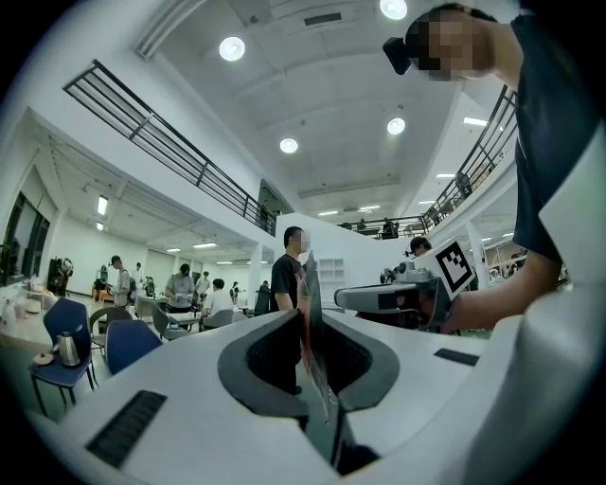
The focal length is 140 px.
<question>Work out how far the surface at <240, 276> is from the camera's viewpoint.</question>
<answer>Approx. 8.12 m</answer>
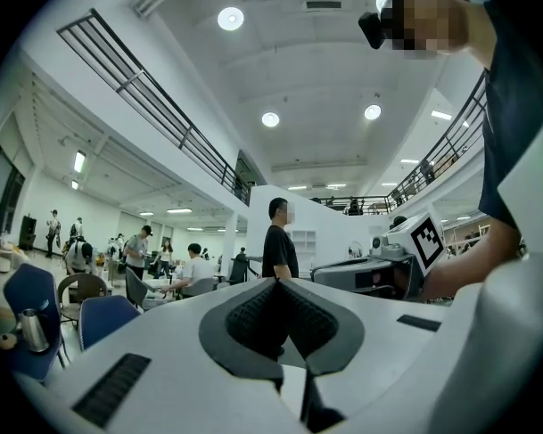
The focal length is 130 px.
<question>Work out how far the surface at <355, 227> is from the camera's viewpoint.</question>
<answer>Approx. 4.16 m</answer>
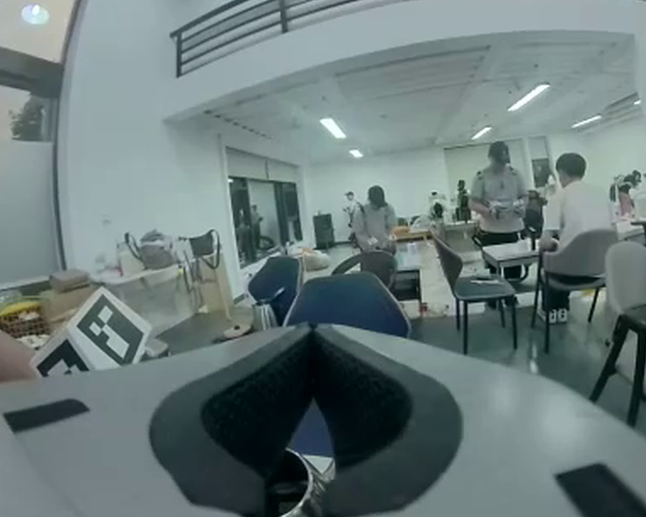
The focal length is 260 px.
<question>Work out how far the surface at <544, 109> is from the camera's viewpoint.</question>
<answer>Approx. 4.34 m</answer>
